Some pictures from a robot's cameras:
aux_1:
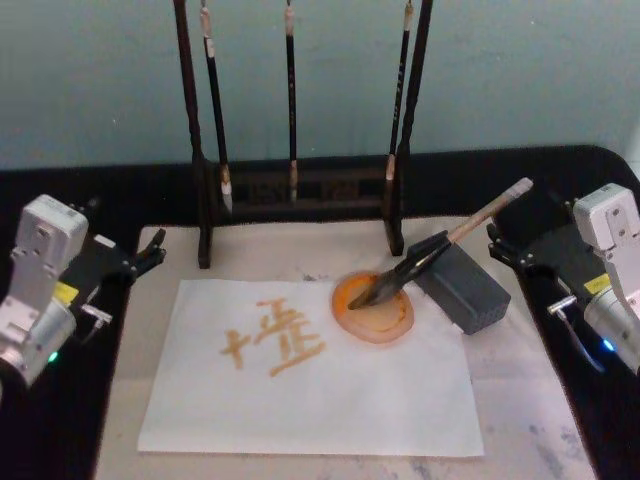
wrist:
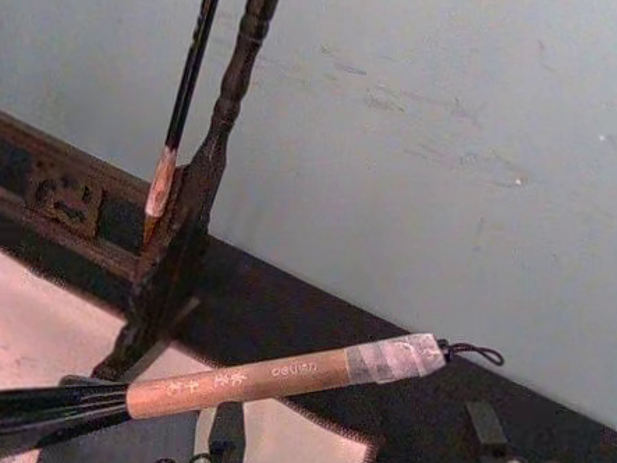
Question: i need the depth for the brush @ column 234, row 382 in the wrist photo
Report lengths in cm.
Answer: 19.6 centimetres

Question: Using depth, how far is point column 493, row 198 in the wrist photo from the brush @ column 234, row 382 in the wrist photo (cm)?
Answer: 28.9 centimetres

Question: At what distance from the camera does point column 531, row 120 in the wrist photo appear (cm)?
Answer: 39.1 centimetres

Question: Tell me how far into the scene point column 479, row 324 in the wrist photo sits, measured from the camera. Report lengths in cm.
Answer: 45.3 centimetres

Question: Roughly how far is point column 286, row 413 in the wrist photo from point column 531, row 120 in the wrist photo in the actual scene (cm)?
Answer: 26.5 centimetres

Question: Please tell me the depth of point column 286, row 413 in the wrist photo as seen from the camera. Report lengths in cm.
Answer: 33.2 centimetres

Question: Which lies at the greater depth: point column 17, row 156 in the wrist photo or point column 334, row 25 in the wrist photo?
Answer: point column 334, row 25 in the wrist photo

